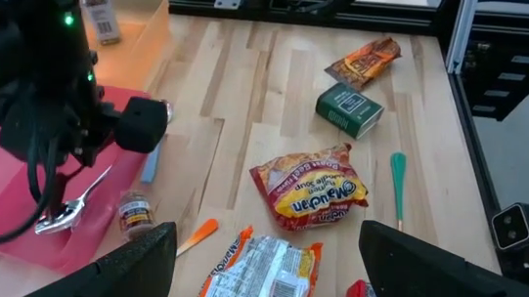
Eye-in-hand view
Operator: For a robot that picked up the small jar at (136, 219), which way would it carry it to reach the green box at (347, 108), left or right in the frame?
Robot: right
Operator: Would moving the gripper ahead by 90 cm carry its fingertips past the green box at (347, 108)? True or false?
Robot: True.
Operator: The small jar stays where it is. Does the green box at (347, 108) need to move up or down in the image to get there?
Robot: down
